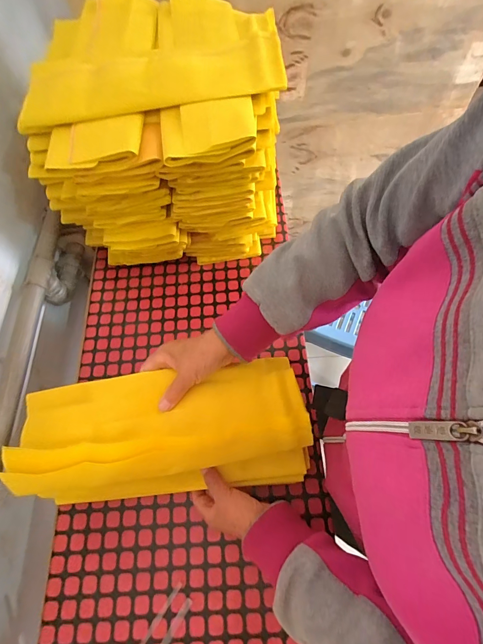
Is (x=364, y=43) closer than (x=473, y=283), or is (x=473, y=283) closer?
(x=473, y=283)

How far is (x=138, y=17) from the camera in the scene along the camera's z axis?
544 millimetres

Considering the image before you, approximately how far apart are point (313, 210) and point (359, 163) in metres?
0.215

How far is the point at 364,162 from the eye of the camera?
3.782 ft

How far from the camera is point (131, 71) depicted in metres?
0.461

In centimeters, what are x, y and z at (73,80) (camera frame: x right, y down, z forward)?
(-24.7, -35.2, 48.9)

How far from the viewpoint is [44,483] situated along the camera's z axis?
37.1cm

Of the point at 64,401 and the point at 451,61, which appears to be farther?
the point at 451,61

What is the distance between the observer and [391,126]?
105.2 cm

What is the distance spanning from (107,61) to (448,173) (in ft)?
1.618

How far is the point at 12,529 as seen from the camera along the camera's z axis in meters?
0.556

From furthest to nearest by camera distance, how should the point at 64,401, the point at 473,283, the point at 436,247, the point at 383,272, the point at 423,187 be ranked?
the point at 64,401
the point at 383,272
the point at 423,187
the point at 436,247
the point at 473,283

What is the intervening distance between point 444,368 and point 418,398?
0.083ft

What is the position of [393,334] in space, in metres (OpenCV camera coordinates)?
(0.116, 0.010, 0.250)

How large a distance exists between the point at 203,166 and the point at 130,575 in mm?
571

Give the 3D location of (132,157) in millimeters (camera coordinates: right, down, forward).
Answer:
(-142, -215, 433)

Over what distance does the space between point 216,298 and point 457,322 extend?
472mm

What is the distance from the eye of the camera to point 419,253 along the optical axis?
0.241 m

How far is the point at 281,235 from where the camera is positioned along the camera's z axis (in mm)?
688

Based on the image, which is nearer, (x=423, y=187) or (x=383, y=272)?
(x=423, y=187)

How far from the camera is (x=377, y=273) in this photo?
0.351 meters

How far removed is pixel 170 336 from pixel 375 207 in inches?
15.91

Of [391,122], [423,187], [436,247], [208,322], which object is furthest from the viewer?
[391,122]
